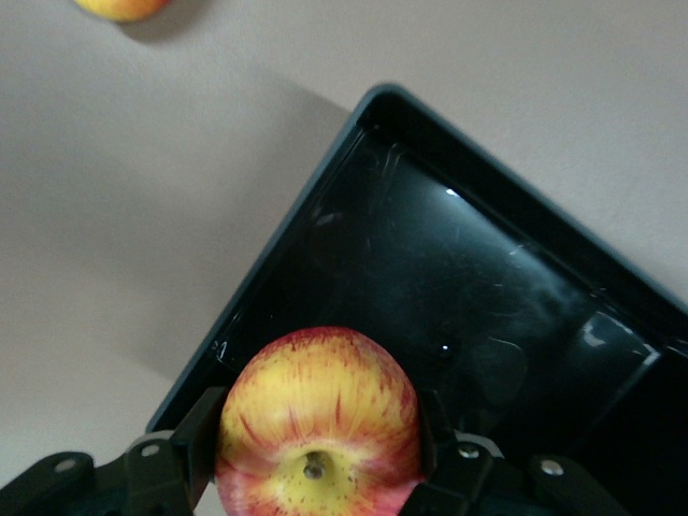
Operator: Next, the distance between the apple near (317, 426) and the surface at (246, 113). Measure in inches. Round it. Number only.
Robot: 9
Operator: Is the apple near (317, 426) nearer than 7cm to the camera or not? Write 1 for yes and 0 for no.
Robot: 0
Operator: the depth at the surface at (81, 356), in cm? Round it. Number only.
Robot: 33
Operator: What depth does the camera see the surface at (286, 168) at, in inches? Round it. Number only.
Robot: 12
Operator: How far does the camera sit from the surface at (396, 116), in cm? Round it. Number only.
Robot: 23
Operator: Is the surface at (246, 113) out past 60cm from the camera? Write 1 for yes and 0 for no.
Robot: 0
